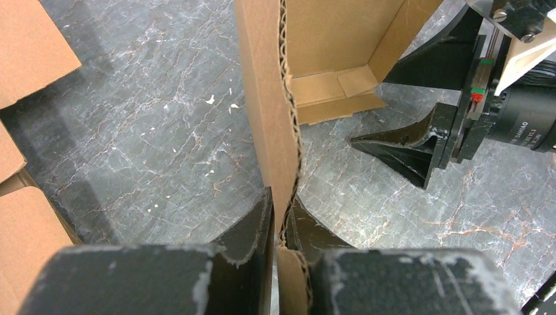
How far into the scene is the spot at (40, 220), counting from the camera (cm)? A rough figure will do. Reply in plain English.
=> From where the picture was taken, the spot at (40, 220) is about 21 centimeters away.
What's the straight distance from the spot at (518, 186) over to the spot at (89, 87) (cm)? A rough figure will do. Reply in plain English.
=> In the real scene, the spot at (518, 186) and the spot at (89, 87) are separated by 46 centimeters, point to point.
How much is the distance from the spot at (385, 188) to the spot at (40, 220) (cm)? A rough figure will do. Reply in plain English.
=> The distance from the spot at (385, 188) to the spot at (40, 220) is 30 centimeters.
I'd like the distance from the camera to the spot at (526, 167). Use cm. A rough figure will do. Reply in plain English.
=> Measured from the camera, the spot at (526, 167) is 31 centimeters away.
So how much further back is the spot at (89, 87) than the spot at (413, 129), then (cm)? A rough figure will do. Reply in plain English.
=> Measured from the camera, the spot at (89, 87) sits behind the spot at (413, 129) by 8 centimeters.
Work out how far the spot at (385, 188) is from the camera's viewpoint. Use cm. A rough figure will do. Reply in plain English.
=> The estimated depth of the spot at (385, 188) from the camera is 29 centimeters.
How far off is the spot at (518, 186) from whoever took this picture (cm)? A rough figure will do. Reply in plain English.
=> The spot at (518, 186) lies at roughly 30 centimeters from the camera.
